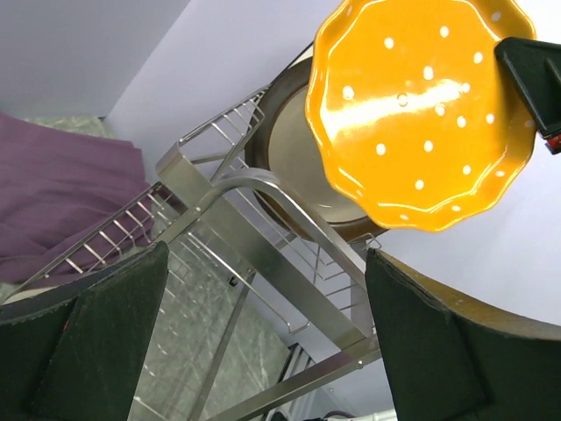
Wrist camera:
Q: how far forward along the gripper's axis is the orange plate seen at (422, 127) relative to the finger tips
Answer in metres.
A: around 0.137 metres
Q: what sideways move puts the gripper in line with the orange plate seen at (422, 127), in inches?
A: right: 4.5 inches
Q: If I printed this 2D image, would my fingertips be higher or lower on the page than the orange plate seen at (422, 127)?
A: lower
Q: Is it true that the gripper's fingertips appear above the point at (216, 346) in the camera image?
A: yes
